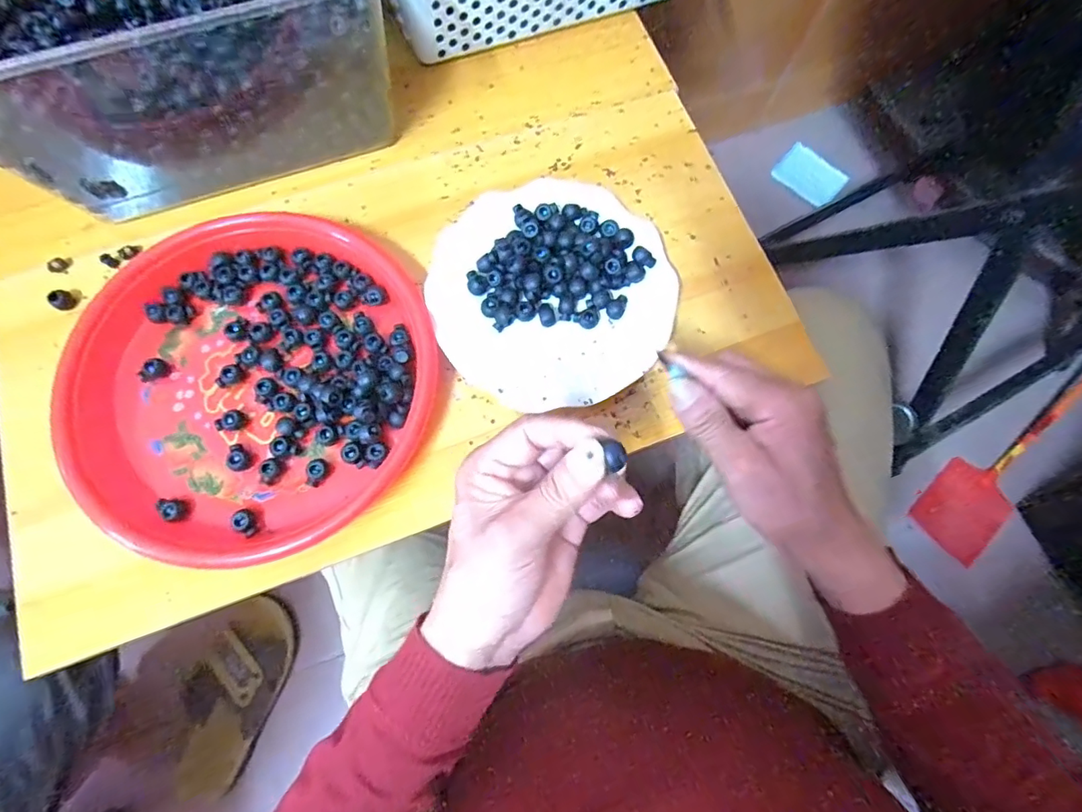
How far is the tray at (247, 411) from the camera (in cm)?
36.5
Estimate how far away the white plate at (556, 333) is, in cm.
38.5
